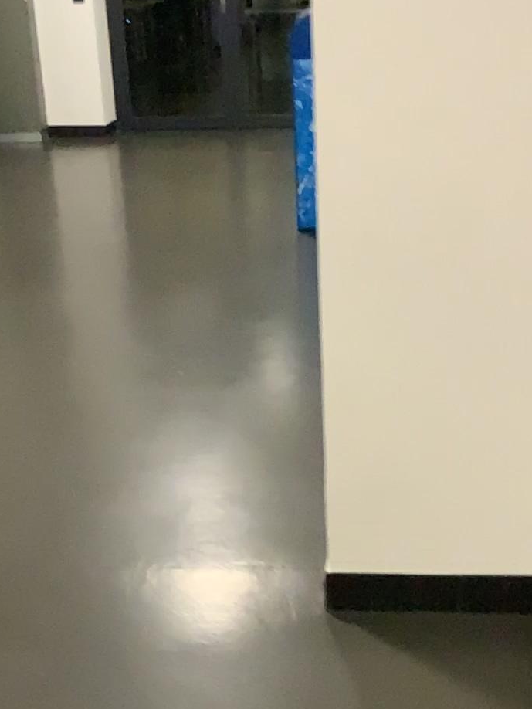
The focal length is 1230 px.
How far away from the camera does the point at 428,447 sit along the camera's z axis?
102 inches

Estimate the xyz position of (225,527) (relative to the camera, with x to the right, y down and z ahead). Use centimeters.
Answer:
(-11, 45, 320)

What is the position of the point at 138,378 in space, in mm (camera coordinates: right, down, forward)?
(-444, 83, 4336)

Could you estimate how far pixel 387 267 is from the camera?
247cm

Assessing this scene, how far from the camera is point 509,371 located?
2515 mm

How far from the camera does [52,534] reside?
321cm

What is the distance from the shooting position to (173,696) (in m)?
2.47

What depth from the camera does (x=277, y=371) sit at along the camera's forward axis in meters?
4.38

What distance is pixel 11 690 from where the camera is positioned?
8.28ft

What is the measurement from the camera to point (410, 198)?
2.43 meters

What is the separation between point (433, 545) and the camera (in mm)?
2660
